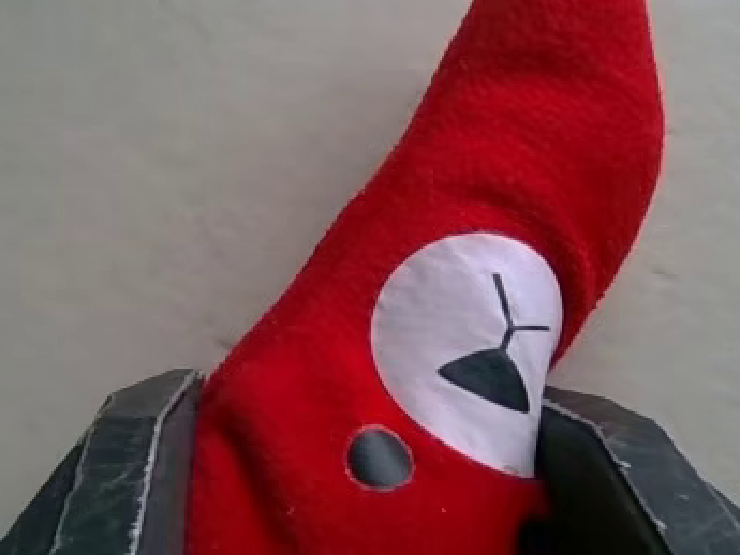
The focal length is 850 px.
Between the spot at pixel <112, 534> and the spot at pixel <457, 155>, the one that comes first in depth is the spot at pixel <112, 534>.
The distance of the red chili plush toy at <438, 414> from the spot at pixel <312, 436> is about 0.5 inches.
In camera coordinates, the red chili plush toy at <438, 414> has a depth of 3.2 inches.
In camera coordinates, the spot at pixel <172, 56> has a depth of 5.0 inches.
The spot at pixel <717, 493> is at a depth of 2.9 inches.
Seen from the camera, the spot at pixel <653, 142> lies at a depth of 4.0 inches.
